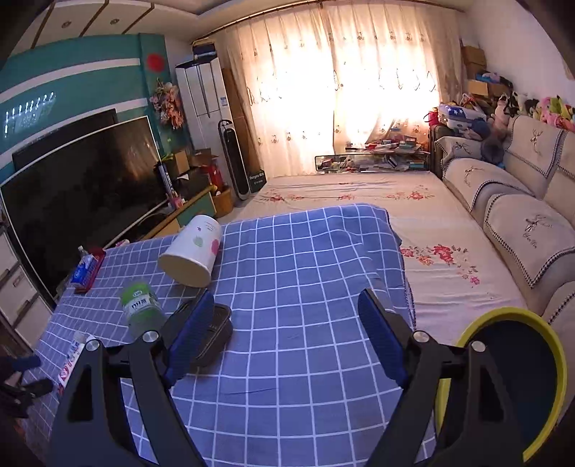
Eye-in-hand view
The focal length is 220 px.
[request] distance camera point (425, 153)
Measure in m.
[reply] Looking through the camera, point (425, 153) is about 1.90 meters away.
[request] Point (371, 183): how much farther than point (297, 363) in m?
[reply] With point (297, 363) set to zero depth, point (371, 183) sits at 1.68 meters.
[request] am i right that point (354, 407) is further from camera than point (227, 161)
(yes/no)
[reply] No
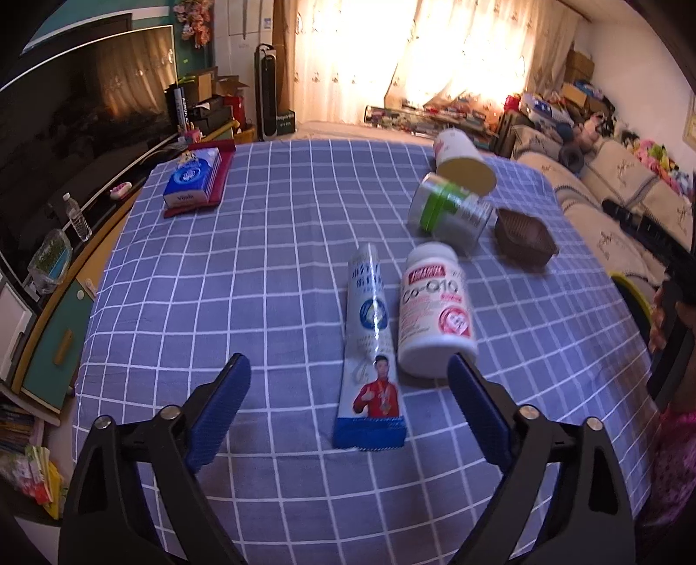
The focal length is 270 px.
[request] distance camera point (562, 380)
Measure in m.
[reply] Looking through the camera, point (562, 380) is about 0.16 meters away.
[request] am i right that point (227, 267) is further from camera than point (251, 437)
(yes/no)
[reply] Yes
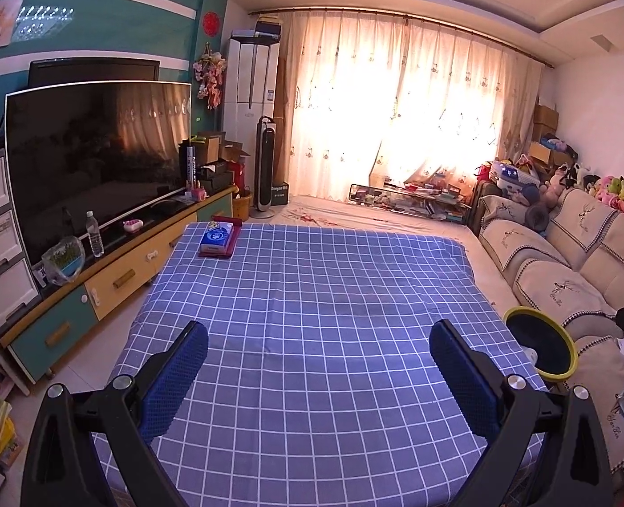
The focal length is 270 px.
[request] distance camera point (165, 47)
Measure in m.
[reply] Looking through the camera, point (165, 47) is about 1.49 meters away.
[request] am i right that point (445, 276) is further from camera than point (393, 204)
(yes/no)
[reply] No
